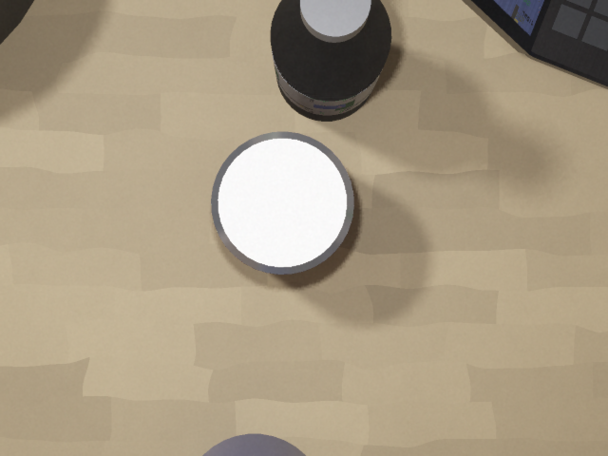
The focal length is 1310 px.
[request] How far off is the spot at pixel 584,374 from whoever took this picture in millimeters?
[reply] 784 mm.
[request] Which is the more faraway one, the spot at pixel 579,66 or the bottle seen at 329,54?
[reply] The spot at pixel 579,66.
[request] distance from camera to the can seen at 282,202 in millimeters?
[reply] 675 mm.
[request] how far the bottle seen at 329,54 from the can seen at 282,202
(in millimeters)
[reply] 100 mm.
